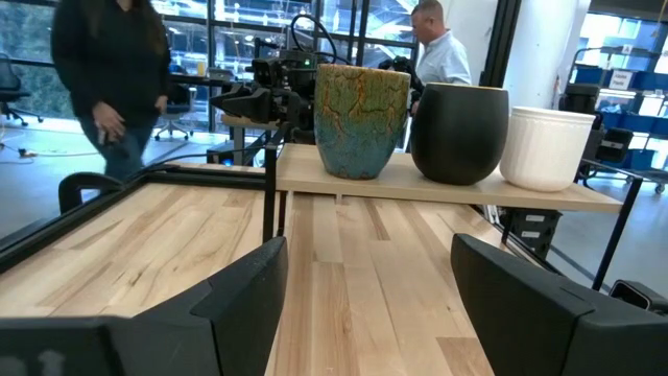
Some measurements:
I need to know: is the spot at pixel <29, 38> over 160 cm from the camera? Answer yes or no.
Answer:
yes
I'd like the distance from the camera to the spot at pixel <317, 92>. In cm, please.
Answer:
35.1 cm
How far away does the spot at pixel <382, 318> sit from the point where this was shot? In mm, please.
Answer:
385 mm
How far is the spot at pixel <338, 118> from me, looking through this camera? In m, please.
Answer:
0.340 m
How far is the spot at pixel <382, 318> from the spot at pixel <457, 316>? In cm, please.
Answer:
9.2 cm
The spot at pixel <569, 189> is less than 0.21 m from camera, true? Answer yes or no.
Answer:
no
